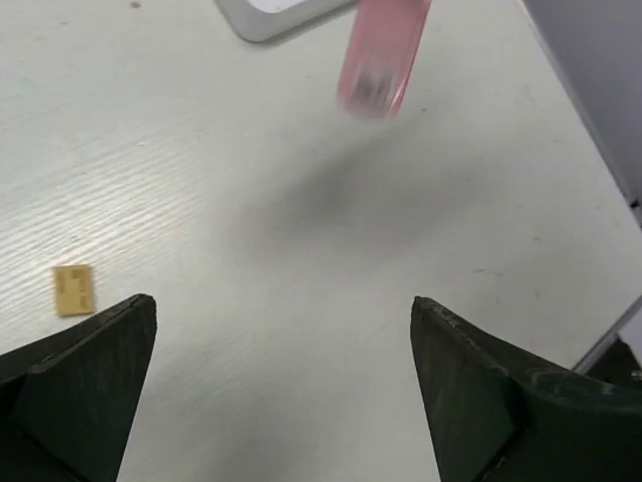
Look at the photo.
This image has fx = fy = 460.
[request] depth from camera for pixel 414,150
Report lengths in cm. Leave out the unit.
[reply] 43.7
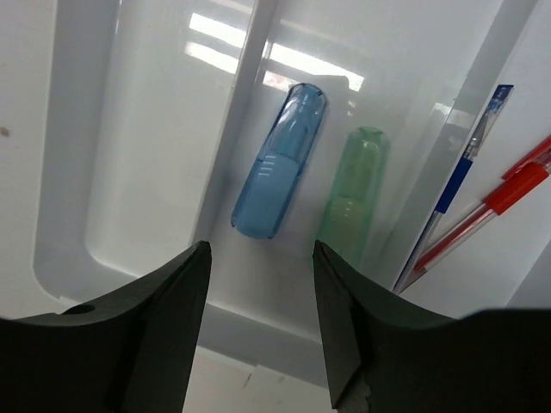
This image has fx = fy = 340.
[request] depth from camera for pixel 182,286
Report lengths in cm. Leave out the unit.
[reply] 10.4
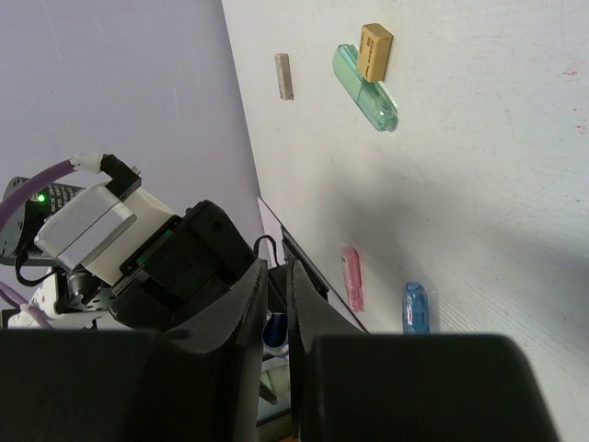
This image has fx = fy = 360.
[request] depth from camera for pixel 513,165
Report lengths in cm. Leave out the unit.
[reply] 17.8
